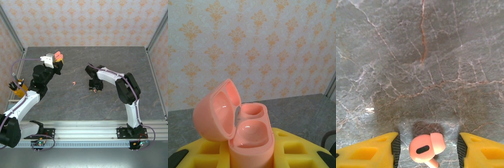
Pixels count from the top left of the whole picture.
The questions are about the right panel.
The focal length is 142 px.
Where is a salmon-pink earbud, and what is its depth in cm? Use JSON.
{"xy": [424, 148], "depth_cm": 8.1}
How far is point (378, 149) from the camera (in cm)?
6.7
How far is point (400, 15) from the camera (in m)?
0.063
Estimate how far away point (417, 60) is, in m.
0.071
